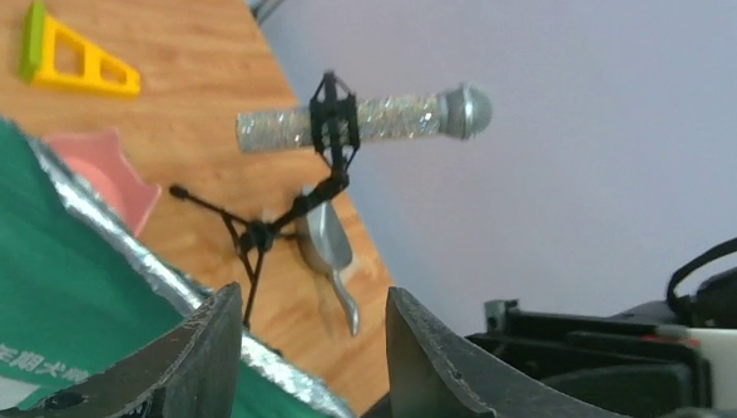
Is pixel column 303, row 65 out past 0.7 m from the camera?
yes
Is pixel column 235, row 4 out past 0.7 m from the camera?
yes
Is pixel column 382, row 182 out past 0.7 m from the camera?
yes
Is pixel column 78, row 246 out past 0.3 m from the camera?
no
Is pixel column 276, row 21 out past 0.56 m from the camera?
yes
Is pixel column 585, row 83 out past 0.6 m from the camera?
yes
